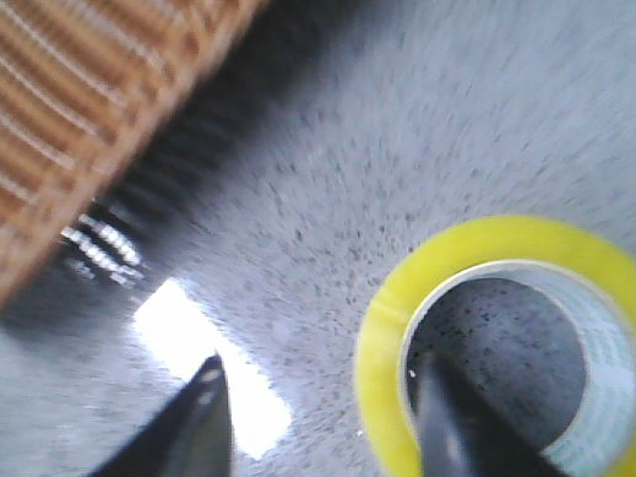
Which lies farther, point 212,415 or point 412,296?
point 412,296

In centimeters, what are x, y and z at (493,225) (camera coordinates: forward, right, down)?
(20.8, 6.1, -0.5)

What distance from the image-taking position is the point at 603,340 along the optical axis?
0.718 ft

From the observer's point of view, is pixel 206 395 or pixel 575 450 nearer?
pixel 206 395

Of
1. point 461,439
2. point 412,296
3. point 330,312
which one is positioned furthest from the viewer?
point 330,312

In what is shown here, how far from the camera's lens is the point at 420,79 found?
10.13 inches

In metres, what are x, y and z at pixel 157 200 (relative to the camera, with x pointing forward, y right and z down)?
(0.264, -0.071, -0.017)

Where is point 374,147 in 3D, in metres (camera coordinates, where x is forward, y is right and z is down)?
(0.257, 0.024, -0.039)

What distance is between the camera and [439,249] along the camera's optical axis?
0.208m

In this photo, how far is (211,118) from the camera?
0.869 ft

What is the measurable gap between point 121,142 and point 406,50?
127mm

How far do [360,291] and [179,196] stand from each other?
89 millimetres

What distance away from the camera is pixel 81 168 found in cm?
20.1

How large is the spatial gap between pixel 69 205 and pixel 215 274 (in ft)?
0.238

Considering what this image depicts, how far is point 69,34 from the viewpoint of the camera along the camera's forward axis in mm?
266

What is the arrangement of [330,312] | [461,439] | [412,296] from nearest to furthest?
[461,439], [412,296], [330,312]

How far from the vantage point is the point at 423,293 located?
0.206 metres

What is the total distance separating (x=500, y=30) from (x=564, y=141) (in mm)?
55

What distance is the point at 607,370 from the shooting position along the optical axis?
219 millimetres

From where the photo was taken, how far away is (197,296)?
259 mm

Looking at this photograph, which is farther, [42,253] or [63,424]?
[63,424]

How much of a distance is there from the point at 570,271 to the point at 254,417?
5.40 inches

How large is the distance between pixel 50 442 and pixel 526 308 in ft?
0.683
